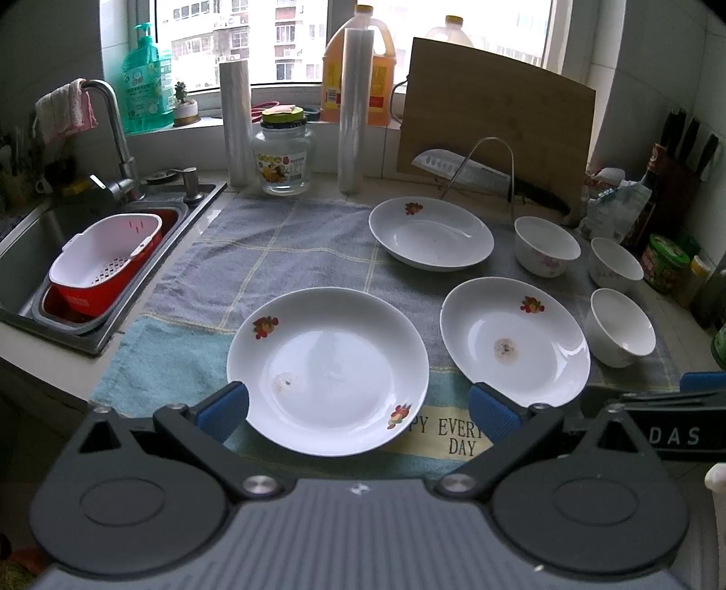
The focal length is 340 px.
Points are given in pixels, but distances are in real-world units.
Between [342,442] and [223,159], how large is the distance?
2.025ft

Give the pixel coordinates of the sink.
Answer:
(27, 245)

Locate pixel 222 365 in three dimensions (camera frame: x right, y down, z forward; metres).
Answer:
(-0.133, 0.061, 0.308)

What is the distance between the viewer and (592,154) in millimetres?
523

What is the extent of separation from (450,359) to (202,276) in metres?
0.316

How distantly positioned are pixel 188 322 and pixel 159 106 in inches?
22.53

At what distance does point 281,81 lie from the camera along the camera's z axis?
63.3 cm

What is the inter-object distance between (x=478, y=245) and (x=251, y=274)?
12.17 inches

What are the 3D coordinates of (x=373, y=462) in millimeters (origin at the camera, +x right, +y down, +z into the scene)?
(11, 130, 254)

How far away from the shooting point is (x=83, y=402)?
266mm

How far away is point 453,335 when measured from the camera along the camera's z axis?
0.336m

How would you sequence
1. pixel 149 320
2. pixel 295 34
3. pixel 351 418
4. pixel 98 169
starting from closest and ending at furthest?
pixel 351 418 < pixel 149 320 < pixel 295 34 < pixel 98 169

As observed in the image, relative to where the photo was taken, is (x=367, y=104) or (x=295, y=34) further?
(x=295, y=34)

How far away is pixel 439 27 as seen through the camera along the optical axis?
0.449 m

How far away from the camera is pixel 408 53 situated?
0.520m

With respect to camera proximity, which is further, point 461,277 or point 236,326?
point 461,277

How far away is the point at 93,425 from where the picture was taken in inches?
2.57

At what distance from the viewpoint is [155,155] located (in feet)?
2.049
